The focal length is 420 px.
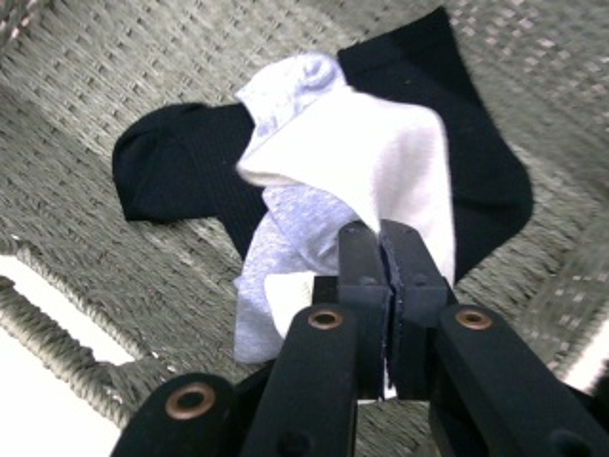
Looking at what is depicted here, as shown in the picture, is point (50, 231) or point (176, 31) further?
point (176, 31)

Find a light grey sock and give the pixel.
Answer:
(282,242)

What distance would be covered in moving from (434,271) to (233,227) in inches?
7.37

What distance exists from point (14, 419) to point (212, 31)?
0.279 meters

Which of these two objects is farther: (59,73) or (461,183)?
(59,73)

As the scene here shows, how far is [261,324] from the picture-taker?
0.229 metres

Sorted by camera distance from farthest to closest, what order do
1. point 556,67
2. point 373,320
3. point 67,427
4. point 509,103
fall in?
point 67,427 > point 509,103 > point 556,67 > point 373,320

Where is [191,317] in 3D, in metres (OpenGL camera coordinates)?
(-0.070, -0.055, -0.263)

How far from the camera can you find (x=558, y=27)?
199mm

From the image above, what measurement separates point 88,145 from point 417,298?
0.884 feet

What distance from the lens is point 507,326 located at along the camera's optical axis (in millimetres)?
68

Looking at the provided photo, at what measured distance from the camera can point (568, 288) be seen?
21.0cm

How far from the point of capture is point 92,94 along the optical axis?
28.5cm

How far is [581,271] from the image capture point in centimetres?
20.8

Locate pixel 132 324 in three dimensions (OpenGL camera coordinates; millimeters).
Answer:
(-86, -48, -214)

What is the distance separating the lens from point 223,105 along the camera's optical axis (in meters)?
0.262

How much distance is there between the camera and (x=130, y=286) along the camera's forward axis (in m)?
0.259

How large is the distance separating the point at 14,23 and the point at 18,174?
9.8cm
